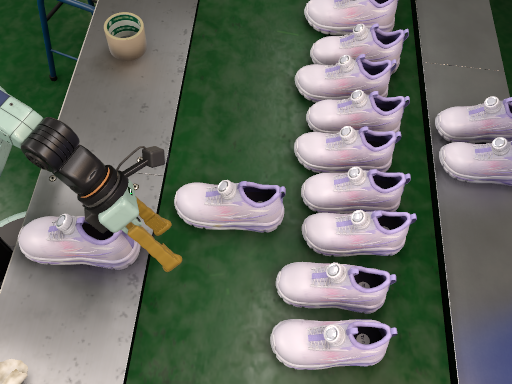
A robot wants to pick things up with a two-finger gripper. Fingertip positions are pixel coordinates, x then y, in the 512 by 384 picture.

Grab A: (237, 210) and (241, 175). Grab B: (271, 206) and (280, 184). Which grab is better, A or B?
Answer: A

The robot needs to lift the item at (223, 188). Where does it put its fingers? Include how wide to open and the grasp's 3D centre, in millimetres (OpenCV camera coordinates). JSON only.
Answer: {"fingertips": [[262, 194], [289, 195]], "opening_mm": 50, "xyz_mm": [37, 6, 922]}

